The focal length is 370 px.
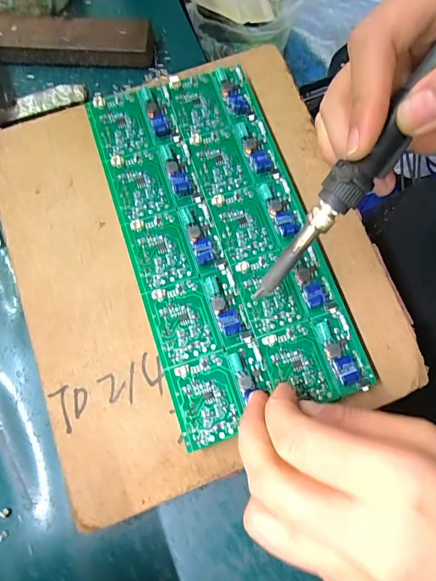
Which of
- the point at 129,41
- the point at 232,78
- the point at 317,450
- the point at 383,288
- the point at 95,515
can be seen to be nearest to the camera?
the point at 317,450

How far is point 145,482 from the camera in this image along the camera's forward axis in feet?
0.656

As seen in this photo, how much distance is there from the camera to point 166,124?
0.800 feet

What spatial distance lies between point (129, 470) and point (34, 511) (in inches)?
2.45

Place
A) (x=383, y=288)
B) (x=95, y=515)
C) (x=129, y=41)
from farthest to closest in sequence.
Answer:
(x=129, y=41) → (x=383, y=288) → (x=95, y=515)

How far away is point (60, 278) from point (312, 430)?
0.177m

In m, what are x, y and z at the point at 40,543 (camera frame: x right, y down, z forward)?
(-0.097, 0.140, 0.210)

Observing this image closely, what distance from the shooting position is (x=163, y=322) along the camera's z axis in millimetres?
211

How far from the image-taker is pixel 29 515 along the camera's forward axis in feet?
0.704

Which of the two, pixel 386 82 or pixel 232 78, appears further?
pixel 232 78

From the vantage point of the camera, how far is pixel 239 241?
22.2cm

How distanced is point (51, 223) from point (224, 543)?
21.9 cm

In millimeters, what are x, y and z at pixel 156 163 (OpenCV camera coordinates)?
(-37, -79, 241)

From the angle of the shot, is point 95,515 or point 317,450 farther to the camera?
point 95,515

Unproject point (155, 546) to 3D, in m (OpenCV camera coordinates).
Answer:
(-0.034, 0.144, 0.207)

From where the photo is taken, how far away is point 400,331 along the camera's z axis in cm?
21.1

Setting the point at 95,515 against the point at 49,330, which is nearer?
the point at 95,515

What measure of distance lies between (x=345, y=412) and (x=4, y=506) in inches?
7.75

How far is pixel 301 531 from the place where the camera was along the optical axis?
129mm

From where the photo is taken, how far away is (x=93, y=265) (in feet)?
0.785

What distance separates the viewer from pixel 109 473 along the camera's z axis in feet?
0.667

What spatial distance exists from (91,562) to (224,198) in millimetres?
219

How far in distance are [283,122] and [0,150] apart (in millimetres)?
193
